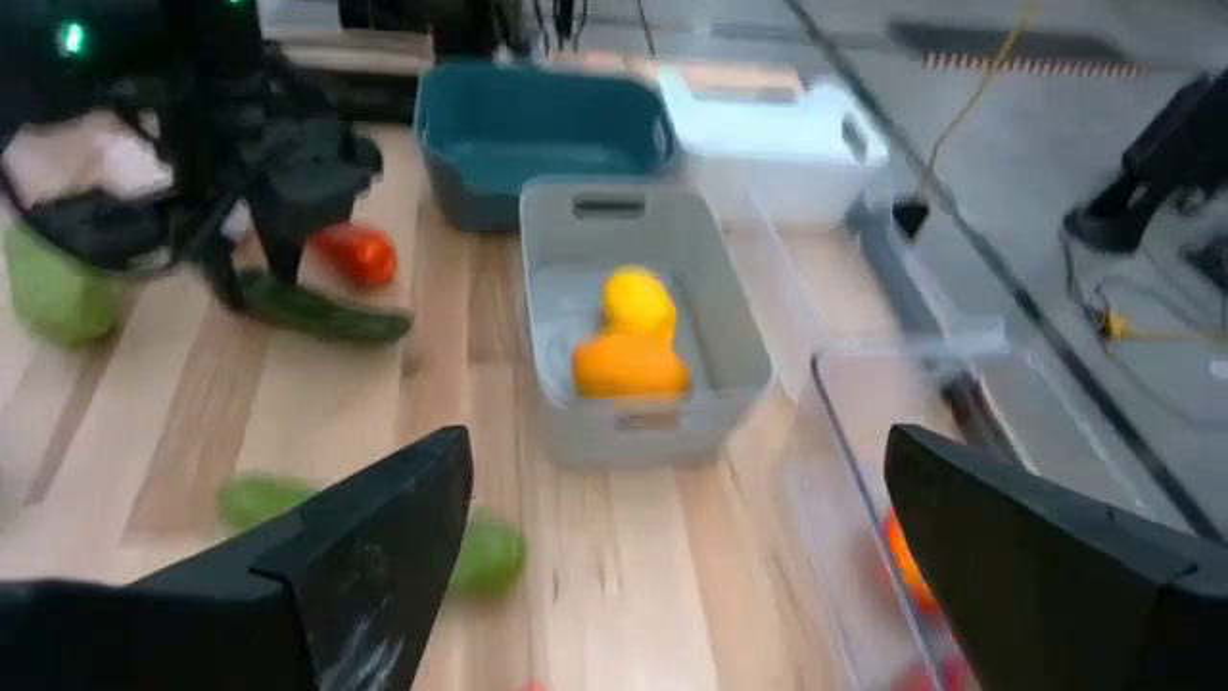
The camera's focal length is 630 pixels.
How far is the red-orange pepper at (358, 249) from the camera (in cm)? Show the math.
Actual size ~ 4.0 cm
Endpoints: (339, 271), (377, 230)
Size in pixels = sqrt((377 - 339)**2 + (271 - 230)**2) = 56 px
Depth = focal length * actual size / size in pixels = 630 * 4.0 / 56 = 45.0 cm
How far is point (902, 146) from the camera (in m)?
2.598
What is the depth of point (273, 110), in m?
0.337
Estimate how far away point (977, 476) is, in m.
0.084
